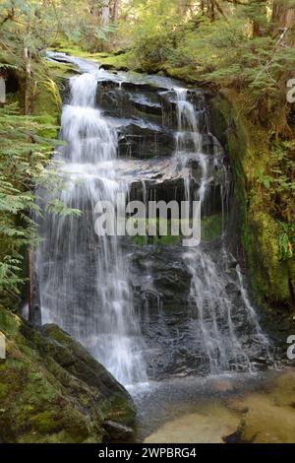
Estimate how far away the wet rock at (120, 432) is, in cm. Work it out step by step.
Edge pixels: (104, 431), (133, 431)
Physical span ≈ 33.6 cm
Span in the image = 133 - 104 = 29 px
Focal length ≈ 420 px
Depth = focal length * physical span / span in the image = 420 * 33.6 / 29 = 486.6 cm
